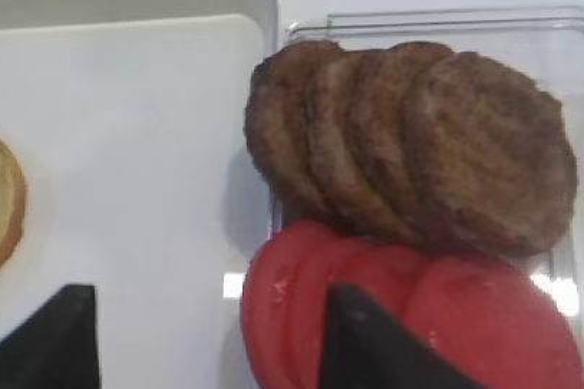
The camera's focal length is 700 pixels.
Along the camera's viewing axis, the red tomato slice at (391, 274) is 11 in out.
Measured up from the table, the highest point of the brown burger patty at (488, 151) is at 3 in.
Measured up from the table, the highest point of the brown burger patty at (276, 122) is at 3 in.
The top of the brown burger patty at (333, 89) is 3 in above the table.
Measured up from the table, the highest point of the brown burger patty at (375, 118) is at 3 in.
